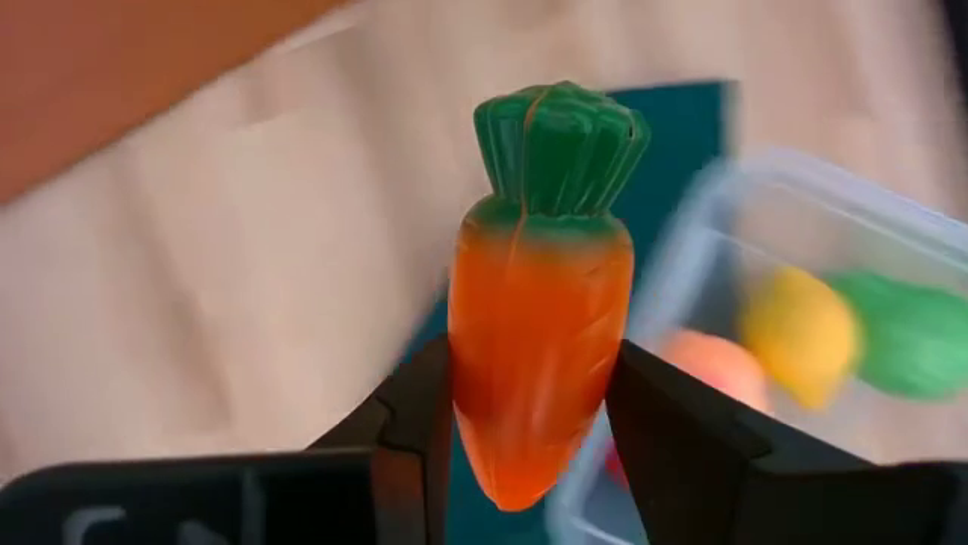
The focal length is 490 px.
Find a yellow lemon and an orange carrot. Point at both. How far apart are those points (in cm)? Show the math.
Yellow lemon: pixel (793, 333), depth ≈ 19.9 cm
Orange carrot: pixel (539, 327), depth ≈ 8.1 cm
Difference across the image ≈ 11.8 cm
Depth difference = 19.9 − 8.1 = 11.8 cm
Straight-line distance = √(difference across the image² + depth difference²) = √(11.8² + 11.8²) = 16.7 cm
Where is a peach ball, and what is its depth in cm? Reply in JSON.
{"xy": [713, 364], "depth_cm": 19.5}
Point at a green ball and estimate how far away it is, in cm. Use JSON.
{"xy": [896, 336], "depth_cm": 19.8}
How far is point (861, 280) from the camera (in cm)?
21.9
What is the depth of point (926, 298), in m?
0.199
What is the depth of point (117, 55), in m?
0.238
